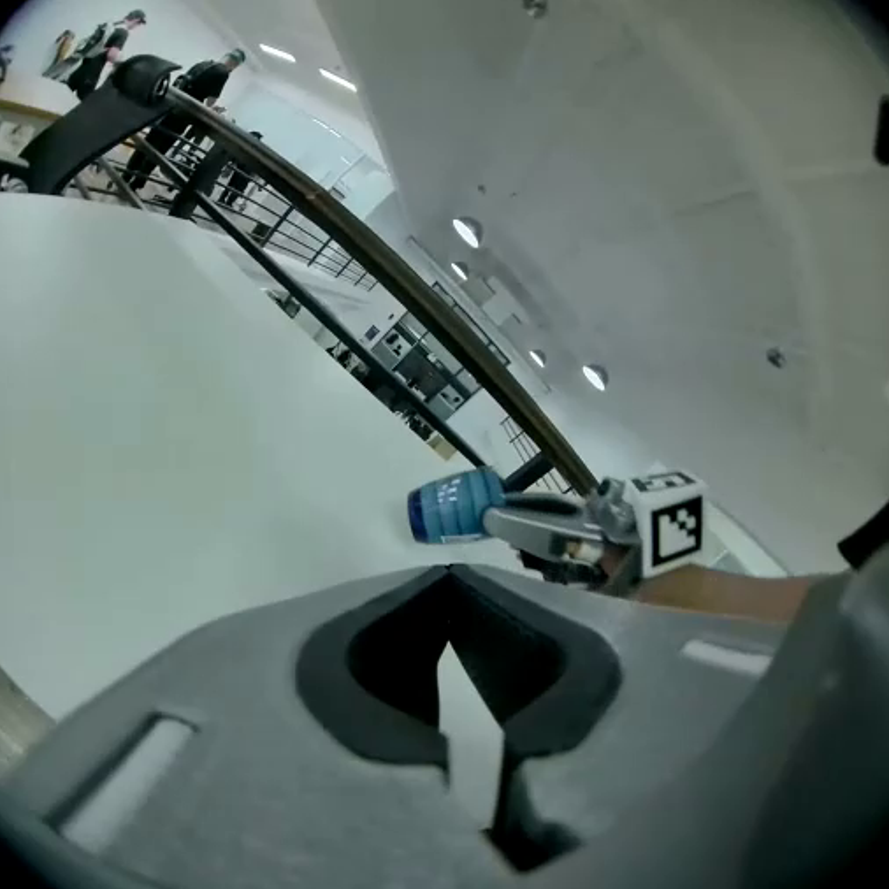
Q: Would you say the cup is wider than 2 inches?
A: Yes
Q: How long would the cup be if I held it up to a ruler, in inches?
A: 4.1 inches
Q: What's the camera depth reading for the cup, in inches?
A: 10.1 inches
